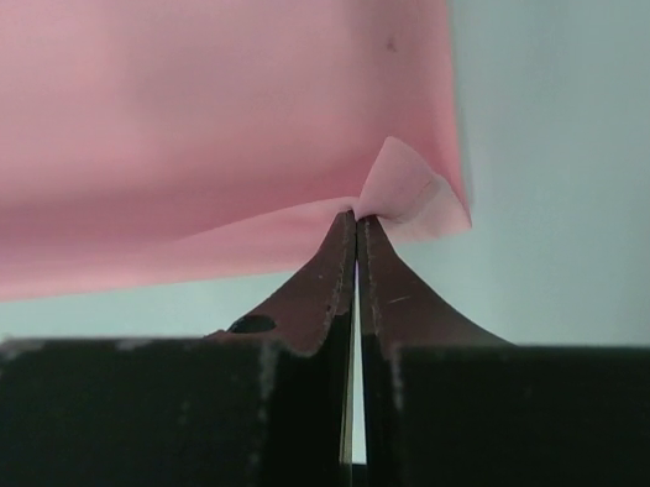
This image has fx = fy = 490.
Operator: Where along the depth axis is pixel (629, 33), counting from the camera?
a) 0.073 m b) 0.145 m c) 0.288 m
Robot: b
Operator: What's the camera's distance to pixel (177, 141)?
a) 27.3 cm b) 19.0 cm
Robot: b
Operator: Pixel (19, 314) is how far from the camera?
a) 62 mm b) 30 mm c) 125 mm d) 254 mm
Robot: d
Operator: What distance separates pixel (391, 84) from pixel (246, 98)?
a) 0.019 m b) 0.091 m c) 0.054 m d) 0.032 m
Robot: c
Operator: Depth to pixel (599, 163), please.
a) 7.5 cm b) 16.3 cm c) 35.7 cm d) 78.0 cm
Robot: b
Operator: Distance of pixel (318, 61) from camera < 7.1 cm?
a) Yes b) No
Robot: b
